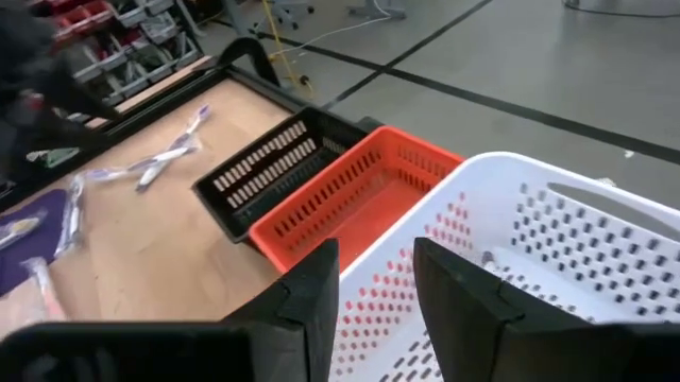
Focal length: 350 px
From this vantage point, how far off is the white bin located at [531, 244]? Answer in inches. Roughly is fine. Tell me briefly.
The white bin located at [531, 244] is at a depth of 9 in.
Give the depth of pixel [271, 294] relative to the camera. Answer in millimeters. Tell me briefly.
In camera coordinates, pixel [271, 294] has a depth of 68 mm.
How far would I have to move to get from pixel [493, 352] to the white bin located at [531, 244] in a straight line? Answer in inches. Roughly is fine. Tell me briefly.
The estimated distance from the white bin located at [531, 244] to pixel [493, 352] is 8 in.
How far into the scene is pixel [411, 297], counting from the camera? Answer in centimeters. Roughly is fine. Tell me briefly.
The z-distance from the camera to pixel [411, 297] is 23 cm.
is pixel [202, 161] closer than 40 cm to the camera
No.
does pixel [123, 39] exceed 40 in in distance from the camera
Yes.
